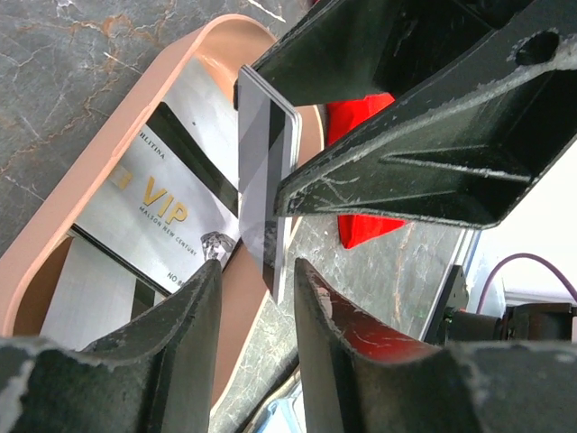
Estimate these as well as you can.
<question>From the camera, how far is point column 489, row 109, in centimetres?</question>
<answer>Roughly 12.1 centimetres.</answer>
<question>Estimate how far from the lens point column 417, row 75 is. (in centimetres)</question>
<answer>Roughly 17.3 centimetres.</answer>
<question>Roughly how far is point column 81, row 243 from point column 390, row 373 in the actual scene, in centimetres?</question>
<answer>Roughly 14.7 centimetres.</answer>
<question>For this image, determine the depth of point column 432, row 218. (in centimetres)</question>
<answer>Roughly 14.0 centimetres.</answer>
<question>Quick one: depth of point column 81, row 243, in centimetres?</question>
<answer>Roughly 15.4 centimetres.</answer>
